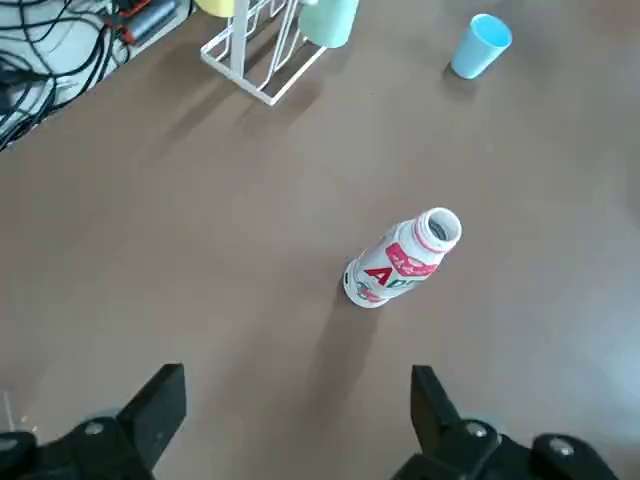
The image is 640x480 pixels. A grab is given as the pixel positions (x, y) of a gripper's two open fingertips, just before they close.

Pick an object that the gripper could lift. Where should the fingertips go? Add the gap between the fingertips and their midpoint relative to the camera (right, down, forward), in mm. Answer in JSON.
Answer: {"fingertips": [[399, 215], [445, 270]], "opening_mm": 66, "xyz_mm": [93, -3, 360]}

